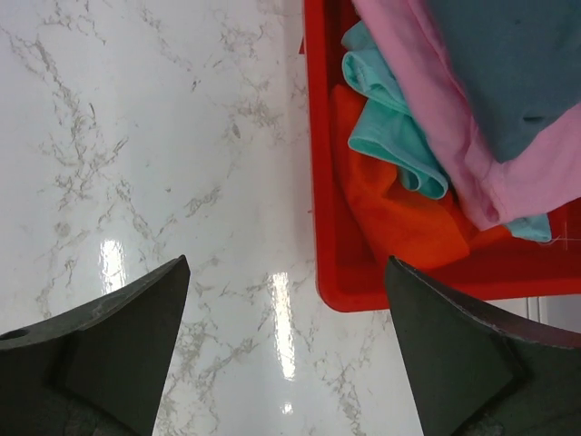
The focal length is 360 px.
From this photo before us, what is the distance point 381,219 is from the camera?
270 millimetres

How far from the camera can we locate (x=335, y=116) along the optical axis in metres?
0.276

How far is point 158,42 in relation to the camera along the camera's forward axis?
316 millimetres

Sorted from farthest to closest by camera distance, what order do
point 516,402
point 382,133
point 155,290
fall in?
point 382,133 > point 155,290 > point 516,402

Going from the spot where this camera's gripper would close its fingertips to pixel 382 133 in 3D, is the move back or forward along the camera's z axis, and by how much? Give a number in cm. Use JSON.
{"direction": "forward", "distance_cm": 11.3}

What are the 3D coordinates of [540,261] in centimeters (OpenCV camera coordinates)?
(23.1, 3.9, 32.2)

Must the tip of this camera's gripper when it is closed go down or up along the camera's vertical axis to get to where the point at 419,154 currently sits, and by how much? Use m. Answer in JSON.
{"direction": "up", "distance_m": 0.069}

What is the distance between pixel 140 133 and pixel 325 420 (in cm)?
31.5

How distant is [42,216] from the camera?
305mm

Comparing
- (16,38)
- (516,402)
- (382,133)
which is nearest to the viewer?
(516,402)

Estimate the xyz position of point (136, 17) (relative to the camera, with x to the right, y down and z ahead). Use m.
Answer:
(-0.136, -0.180, 0.314)

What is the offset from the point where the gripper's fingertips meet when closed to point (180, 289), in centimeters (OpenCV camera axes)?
(-4.1, 0.7, -1.0)

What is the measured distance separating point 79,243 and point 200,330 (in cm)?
13.0

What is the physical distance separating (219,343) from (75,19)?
31.4 centimetres

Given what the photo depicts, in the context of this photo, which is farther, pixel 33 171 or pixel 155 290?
pixel 33 171

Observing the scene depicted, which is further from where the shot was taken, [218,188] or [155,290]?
[218,188]

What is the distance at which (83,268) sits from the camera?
30.9 cm

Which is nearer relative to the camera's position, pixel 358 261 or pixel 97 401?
pixel 97 401

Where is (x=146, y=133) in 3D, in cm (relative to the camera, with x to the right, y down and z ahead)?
(-12.7, -7.6, 31.5)

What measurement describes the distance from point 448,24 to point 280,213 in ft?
0.633

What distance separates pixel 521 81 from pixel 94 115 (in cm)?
33.3

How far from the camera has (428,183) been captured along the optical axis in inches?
10.59

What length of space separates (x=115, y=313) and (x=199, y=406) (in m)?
0.277

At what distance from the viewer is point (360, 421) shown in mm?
338

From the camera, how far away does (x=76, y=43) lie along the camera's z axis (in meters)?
0.308

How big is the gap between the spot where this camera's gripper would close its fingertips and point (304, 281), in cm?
18.7

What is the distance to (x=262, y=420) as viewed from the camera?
1.075 feet
